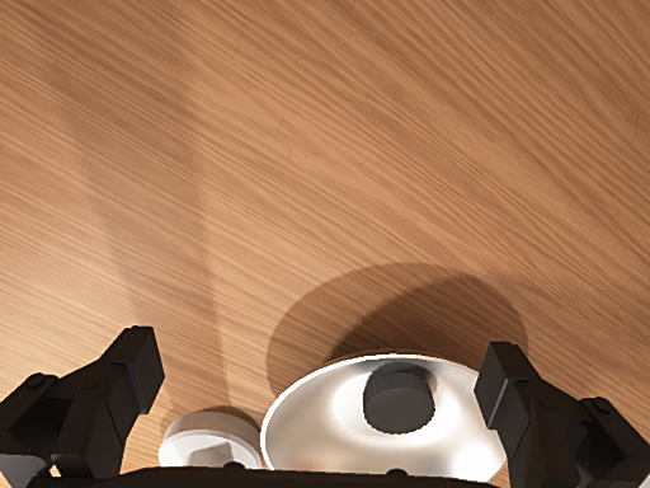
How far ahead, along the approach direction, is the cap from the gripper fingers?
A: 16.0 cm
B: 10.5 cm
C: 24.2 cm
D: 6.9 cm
B: 10.5 cm
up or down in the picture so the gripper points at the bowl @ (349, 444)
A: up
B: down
B: down
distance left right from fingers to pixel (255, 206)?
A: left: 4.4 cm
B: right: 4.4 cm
A: left: 4.4 cm
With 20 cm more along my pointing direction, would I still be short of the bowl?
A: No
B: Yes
A: No
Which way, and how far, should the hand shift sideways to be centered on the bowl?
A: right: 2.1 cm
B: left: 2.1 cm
A: right: 2.1 cm
